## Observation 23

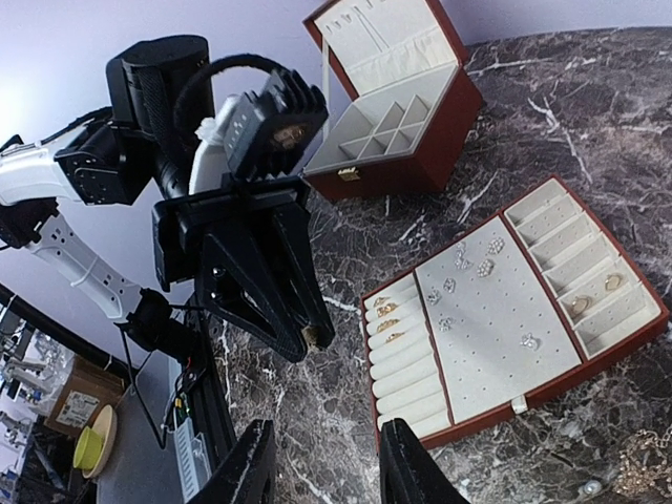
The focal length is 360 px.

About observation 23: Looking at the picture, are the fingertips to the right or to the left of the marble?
Left
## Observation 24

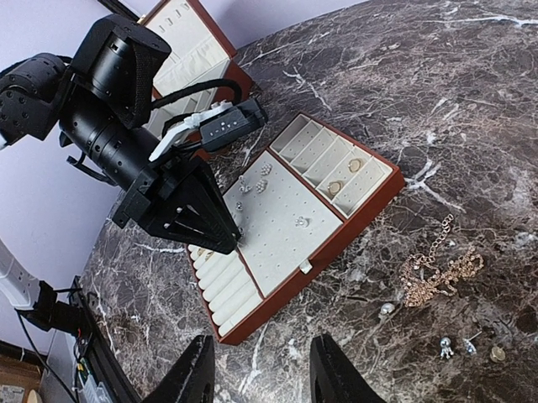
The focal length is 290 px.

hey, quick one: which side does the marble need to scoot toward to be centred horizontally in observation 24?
Left
